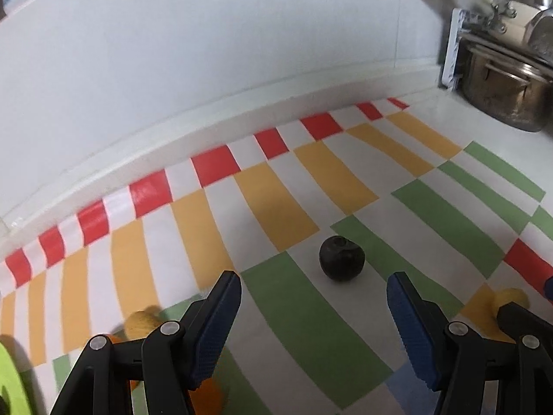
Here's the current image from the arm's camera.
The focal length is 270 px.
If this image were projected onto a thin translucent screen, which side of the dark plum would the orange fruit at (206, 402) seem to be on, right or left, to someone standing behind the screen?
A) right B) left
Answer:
A)
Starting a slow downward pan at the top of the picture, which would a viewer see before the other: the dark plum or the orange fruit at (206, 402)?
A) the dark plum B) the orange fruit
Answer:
A)
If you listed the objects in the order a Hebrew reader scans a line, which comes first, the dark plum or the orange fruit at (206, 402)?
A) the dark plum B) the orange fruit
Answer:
A)
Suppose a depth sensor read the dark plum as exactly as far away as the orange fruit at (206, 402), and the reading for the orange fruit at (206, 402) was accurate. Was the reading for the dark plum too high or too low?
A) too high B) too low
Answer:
B)
